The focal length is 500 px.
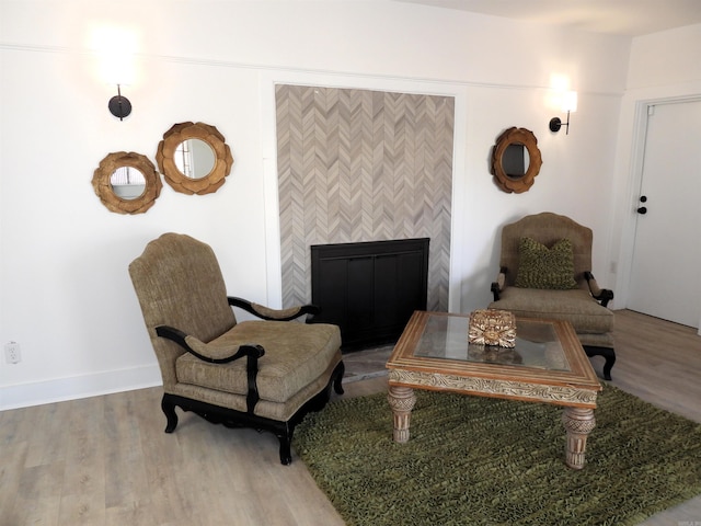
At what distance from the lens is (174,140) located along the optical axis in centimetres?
310

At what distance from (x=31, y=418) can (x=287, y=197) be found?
6.69ft

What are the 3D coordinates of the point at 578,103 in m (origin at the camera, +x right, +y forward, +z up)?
(2.04, 4.43, 1.42)

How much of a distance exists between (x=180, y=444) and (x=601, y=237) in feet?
13.5

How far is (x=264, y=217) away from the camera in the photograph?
3.44 meters

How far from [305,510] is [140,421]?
1259 mm

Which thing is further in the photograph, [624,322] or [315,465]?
[624,322]

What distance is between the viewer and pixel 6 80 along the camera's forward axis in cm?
273

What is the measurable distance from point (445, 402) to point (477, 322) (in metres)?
0.61

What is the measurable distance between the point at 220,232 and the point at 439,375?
5.88ft

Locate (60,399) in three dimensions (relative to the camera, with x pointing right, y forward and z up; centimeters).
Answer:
(-179, 307, -84)

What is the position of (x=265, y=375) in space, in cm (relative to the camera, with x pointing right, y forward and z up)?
(-41, 238, -54)

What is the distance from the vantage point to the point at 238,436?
2670mm

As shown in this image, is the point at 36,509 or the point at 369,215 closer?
the point at 36,509

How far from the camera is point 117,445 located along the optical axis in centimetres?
257

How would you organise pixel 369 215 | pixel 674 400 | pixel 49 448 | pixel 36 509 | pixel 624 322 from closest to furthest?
pixel 36 509 < pixel 49 448 < pixel 674 400 < pixel 369 215 < pixel 624 322

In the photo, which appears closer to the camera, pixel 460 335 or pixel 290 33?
pixel 460 335

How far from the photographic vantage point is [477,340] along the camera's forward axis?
8.66ft

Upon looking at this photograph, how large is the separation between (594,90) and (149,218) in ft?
12.8

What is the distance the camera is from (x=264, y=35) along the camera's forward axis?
3230 millimetres

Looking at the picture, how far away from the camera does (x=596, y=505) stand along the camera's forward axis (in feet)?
6.72

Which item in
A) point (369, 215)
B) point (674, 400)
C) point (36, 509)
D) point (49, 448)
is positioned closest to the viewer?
point (36, 509)

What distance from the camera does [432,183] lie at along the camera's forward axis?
3.96m
